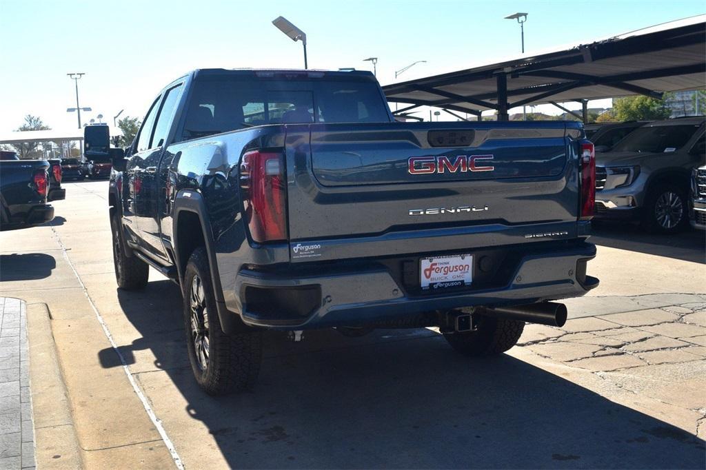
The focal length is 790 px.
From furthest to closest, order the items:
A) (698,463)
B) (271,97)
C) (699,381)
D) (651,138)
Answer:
(651,138) > (271,97) > (699,381) > (698,463)

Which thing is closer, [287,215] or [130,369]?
[287,215]

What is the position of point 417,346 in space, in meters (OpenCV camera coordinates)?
(0.50, 0.86, 6.11)

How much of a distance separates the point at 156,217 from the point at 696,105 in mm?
53982

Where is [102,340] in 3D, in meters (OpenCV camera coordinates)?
(-2.09, 0.88, 6.56)

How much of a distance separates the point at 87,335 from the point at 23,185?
17.6 ft

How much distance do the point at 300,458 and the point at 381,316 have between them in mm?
831

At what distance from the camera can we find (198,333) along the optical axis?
5.03m

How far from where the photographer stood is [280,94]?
629cm

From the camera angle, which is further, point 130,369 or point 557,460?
point 130,369

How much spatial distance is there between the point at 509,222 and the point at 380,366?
5.45 feet

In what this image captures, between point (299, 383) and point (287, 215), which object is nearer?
point (287, 215)

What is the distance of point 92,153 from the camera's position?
7.51 metres

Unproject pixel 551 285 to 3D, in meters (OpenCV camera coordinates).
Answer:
(1.13, 0.29, 4.50)

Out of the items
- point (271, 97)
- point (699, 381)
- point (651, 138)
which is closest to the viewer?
point (699, 381)

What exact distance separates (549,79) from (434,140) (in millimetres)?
14801

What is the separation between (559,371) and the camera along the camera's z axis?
5398 millimetres

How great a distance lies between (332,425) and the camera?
14.7 feet

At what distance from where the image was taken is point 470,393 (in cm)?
496

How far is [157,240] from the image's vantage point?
6.21 metres

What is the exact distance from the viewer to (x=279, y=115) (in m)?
6.30

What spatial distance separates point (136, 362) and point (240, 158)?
254cm

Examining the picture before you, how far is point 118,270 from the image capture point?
876cm
